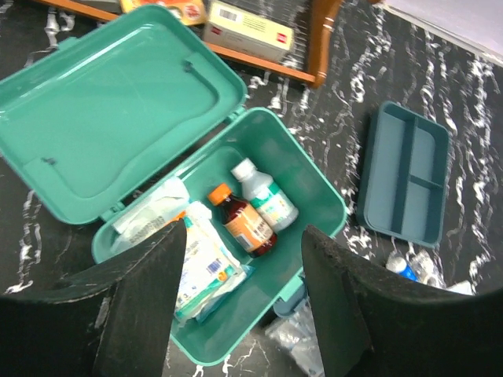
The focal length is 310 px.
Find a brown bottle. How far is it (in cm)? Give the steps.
Position in the image: (240, 217)
Opposite edges: (215, 190), (268, 250)
Span in pixels = √((268 − 215)² + (250 − 190)²) = 80 px
Physical span ≈ 9.9 cm
Depth = focal length × physical span / span in pixels = 310 × 9.9 / 80 = 38.4 cm
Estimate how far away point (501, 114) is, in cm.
63.5
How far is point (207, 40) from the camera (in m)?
0.414
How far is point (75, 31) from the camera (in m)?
0.380
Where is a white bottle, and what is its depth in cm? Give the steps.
Position in the image: (262, 192)
Opposite edges: (237, 164), (290, 223)
Span in pixels = √((290 − 237)² + (223 − 164)²) = 79 px
Physical span ≈ 10.0 cm
Depth = focal length × physical span / span in pixels = 310 × 10.0 / 79 = 39.2 cm
